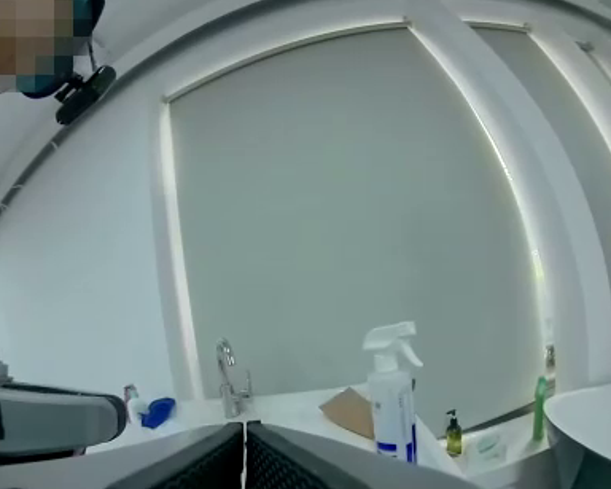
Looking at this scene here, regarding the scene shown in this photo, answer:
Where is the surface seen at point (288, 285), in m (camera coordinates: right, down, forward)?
(-0.064, 0.165, 0.958)

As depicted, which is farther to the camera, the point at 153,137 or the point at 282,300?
the point at 153,137

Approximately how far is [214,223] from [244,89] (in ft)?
2.78

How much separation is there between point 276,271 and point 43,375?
159.9 centimetres

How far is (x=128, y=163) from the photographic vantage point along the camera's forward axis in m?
1.06

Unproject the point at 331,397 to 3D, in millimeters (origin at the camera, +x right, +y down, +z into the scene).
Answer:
(96, 439, 620)

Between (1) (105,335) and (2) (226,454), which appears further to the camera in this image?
(1) (105,335)

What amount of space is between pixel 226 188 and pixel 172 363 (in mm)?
832

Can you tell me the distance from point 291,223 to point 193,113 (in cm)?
97.3

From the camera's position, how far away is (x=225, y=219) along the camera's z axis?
1.08m

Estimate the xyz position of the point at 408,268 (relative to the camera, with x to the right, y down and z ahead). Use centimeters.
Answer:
(40.3, 8.1, 94.3)

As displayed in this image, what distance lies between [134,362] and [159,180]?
2.897 feet

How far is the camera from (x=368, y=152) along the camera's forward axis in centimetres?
110.1

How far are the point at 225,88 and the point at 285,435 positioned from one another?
1.70 metres

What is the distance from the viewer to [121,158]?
42.53 inches

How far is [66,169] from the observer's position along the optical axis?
119.0cm

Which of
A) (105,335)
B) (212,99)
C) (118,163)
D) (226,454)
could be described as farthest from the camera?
(212,99)

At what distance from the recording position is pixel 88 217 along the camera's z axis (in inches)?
39.56

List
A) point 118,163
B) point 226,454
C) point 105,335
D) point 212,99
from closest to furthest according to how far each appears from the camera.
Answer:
point 226,454 < point 105,335 < point 118,163 < point 212,99

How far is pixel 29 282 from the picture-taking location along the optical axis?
0.97m

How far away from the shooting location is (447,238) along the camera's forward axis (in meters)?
0.97

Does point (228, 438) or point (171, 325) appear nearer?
point (228, 438)

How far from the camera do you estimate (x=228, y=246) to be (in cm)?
103.4
